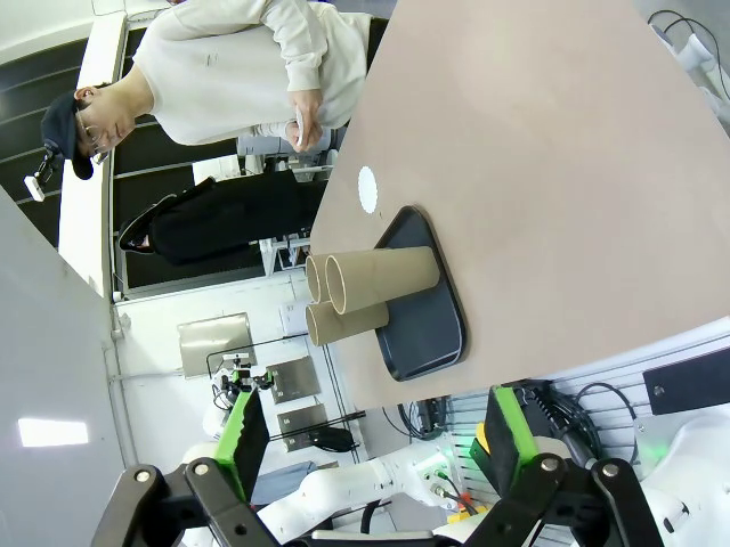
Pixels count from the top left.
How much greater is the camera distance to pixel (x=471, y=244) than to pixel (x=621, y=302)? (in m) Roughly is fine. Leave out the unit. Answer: 0.21
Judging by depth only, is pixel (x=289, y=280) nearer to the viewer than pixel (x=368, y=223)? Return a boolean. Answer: False
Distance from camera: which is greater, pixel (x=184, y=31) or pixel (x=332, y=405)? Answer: pixel (x=332, y=405)
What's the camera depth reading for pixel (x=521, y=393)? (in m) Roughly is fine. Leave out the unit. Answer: 0.67
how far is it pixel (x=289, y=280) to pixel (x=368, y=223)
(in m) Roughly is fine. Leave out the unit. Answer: 3.77
